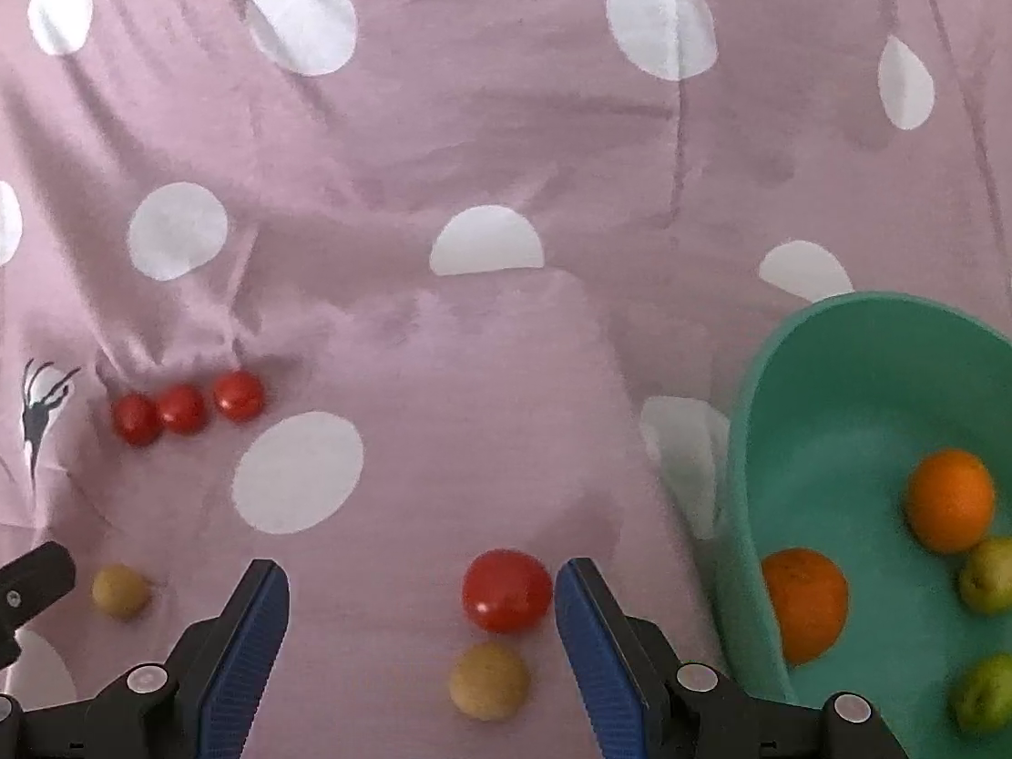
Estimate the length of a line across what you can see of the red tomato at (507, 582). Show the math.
Real size ≈ 2.9 cm
Opposite edges: (507, 549), (507, 631)
Apparent size = 631 - 549 = 82 px
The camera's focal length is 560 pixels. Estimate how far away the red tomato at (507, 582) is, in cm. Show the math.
Distance from the camera = focal length · real size / apparent size = 560 · 2.9 / 82 = 19.8 cm
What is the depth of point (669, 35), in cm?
22.9
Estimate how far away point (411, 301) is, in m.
0.281
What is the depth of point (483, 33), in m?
0.243
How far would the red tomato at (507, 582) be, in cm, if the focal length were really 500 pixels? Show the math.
Distance from the camera = focal length · real size / apparent size = 500 · 2.9 / 82 = 17.7 cm
